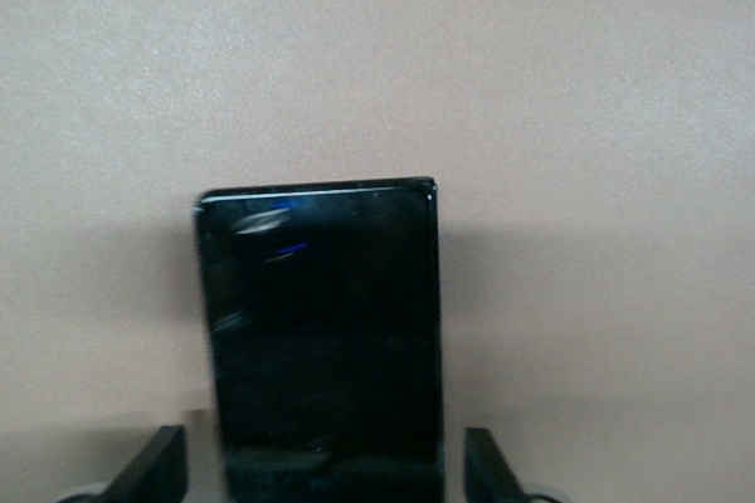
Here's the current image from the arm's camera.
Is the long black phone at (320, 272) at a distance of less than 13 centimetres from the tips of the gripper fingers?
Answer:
yes
